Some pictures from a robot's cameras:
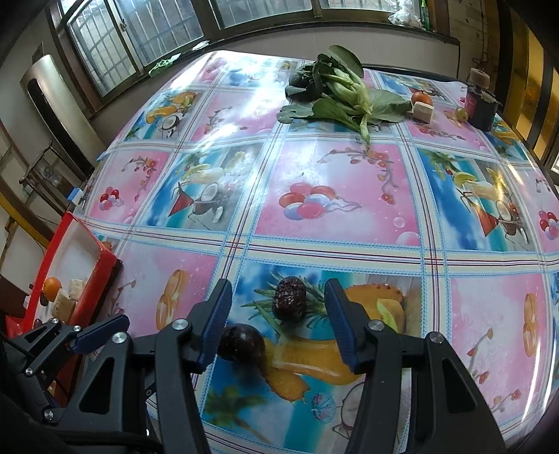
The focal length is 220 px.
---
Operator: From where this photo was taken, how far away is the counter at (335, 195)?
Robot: 0.170m
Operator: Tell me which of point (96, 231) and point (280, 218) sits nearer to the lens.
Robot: point (280, 218)
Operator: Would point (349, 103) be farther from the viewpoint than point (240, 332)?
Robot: yes
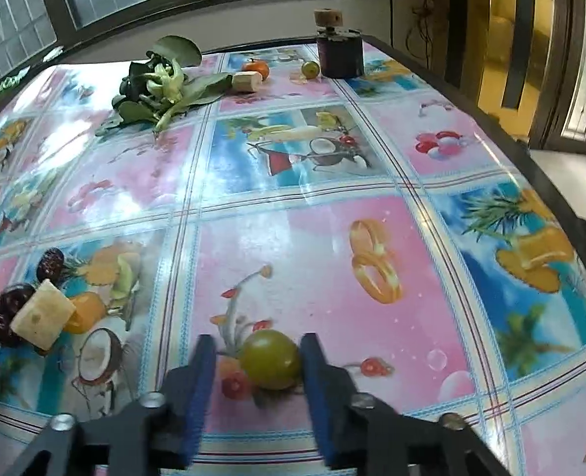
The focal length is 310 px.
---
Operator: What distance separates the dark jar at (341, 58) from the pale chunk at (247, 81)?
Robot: 0.119m
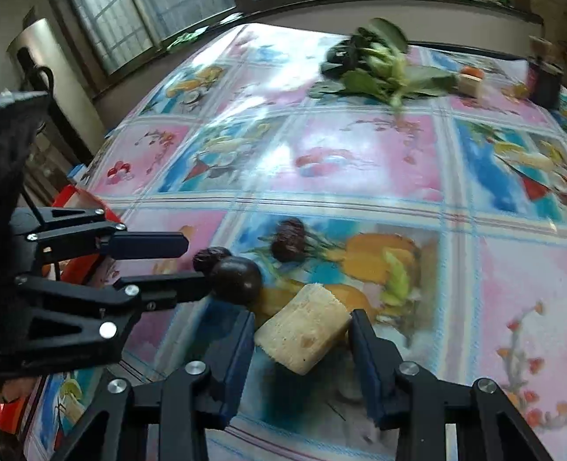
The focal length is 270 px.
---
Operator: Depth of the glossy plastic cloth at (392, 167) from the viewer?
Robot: 0.184m
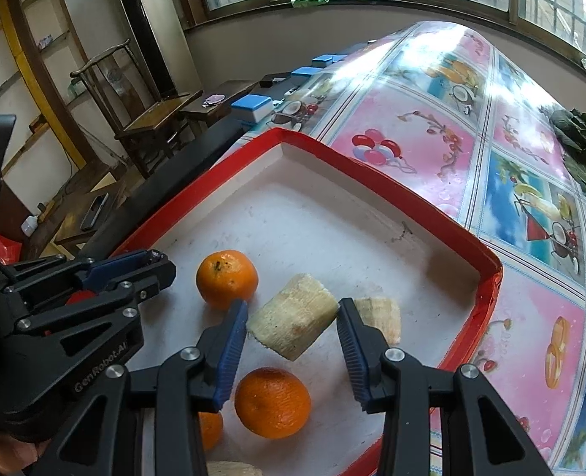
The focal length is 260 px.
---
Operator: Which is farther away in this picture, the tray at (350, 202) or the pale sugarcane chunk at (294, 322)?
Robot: the tray
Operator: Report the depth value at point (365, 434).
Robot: 0.102m
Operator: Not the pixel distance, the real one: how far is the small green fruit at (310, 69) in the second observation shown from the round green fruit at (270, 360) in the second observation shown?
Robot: 0.348m
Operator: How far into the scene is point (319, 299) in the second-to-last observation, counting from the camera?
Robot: 0.108m
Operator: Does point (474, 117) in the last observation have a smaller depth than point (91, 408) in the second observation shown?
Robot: no
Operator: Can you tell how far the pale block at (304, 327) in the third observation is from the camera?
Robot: 0.102m
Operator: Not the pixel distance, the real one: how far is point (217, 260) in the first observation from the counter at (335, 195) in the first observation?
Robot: 0.108m
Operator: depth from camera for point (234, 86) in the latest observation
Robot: 1.152m
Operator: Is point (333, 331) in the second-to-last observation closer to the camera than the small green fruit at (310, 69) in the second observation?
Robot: yes
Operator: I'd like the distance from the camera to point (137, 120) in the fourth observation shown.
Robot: 1.203m
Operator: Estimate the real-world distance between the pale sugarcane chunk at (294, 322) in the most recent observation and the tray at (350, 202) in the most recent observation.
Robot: 0.112m
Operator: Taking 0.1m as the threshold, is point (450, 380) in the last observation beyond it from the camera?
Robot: no
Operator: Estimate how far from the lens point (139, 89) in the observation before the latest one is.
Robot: 1.417m
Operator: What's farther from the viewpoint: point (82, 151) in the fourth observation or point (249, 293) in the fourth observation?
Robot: point (82, 151) in the fourth observation
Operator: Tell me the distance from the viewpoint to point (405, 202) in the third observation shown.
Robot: 0.159m
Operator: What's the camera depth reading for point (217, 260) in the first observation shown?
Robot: 0.161m
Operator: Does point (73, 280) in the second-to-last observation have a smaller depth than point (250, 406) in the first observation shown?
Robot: no
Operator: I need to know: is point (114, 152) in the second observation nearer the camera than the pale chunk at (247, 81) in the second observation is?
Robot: yes
